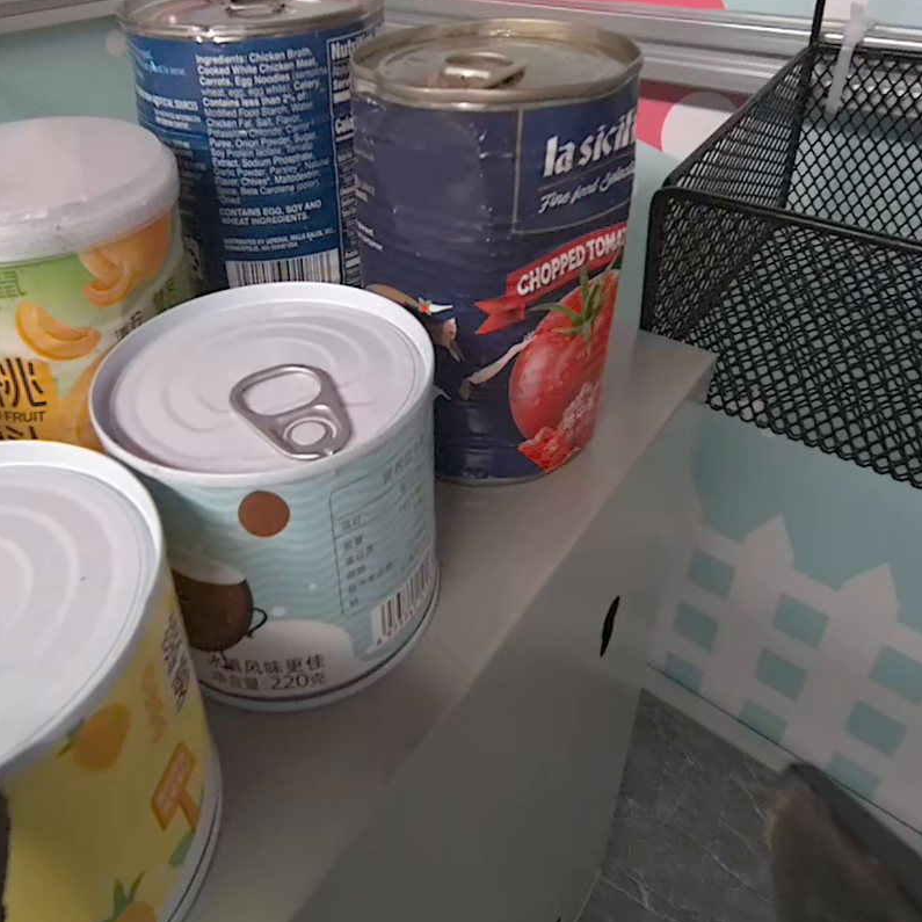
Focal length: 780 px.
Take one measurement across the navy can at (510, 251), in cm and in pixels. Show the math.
Real size: about 7.2 cm
Endpoints: (358, 251), (624, 251)
Apparent size = 624 - 358 = 266 px
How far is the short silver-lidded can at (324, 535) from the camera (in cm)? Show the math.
Real size: about 9.5 cm
Endpoints: (223, 292), (382, 673)
Apparent size = sqrt((382 - 223)^2 + (673 - 292)^2) = 413 px
Depth = focal length * real size / apparent size = 780 * 9.5 / 413 = 17.9 cm
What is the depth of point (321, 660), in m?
0.17
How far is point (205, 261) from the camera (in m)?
0.26
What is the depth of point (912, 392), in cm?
24.6
